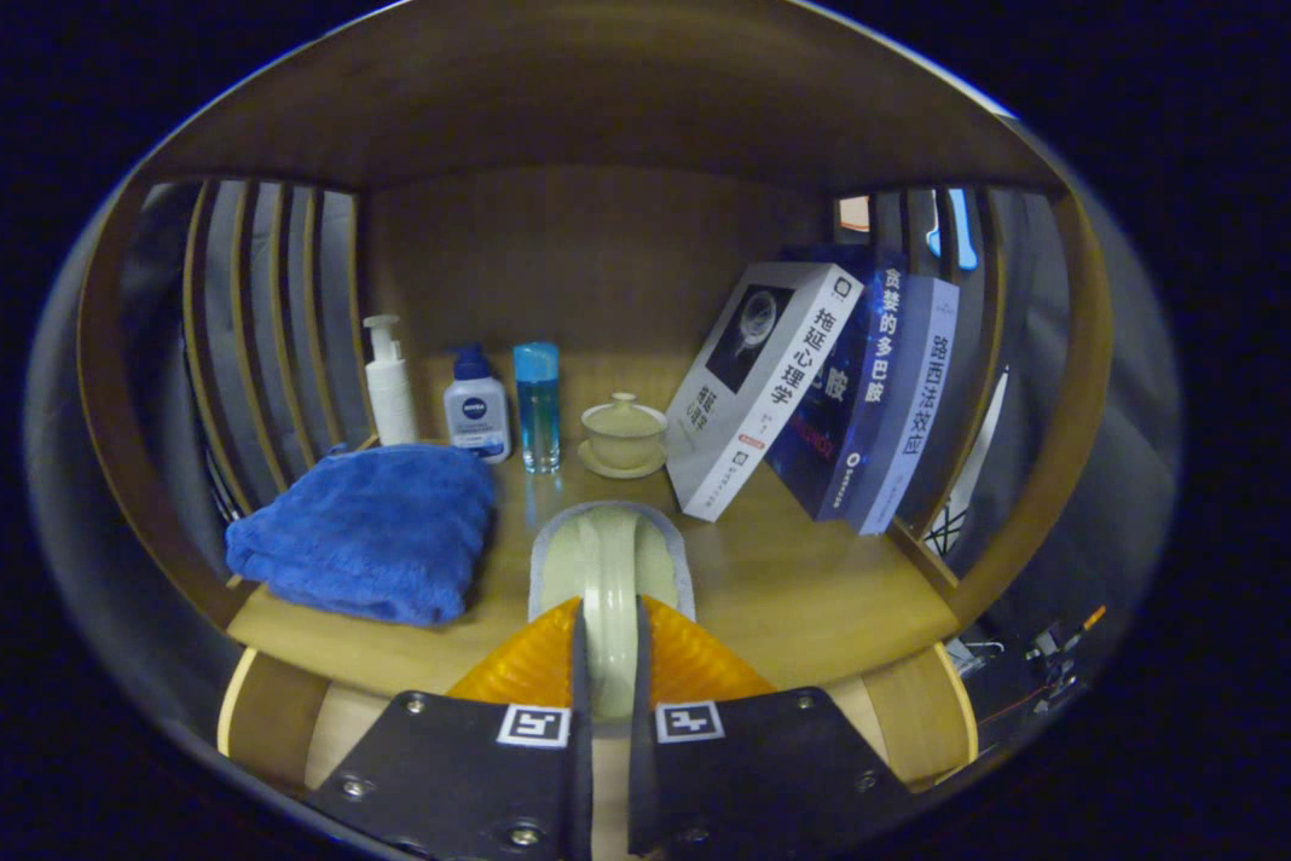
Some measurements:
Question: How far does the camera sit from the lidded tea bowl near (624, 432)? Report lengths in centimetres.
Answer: about 35 centimetres

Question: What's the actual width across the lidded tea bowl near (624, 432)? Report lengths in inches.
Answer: about 3 inches

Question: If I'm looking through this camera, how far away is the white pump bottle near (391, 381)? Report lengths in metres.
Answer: about 0.35 metres

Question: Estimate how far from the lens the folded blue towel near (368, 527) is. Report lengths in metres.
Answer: about 0.21 metres

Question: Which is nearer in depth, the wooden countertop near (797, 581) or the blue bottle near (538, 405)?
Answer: the wooden countertop

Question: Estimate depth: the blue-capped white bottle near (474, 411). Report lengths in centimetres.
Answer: about 38 centimetres

